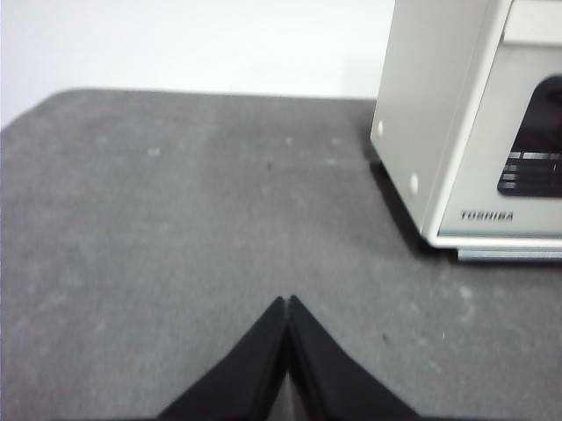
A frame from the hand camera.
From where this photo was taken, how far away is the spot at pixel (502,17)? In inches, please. 9.0 in
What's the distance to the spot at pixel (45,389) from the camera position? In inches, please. 8.8 in
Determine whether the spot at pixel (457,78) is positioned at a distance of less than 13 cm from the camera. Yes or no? no
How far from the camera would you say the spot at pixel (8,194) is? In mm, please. 394 mm
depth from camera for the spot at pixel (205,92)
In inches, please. 27.8 in
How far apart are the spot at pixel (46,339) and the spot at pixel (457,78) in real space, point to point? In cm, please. 31.7 cm
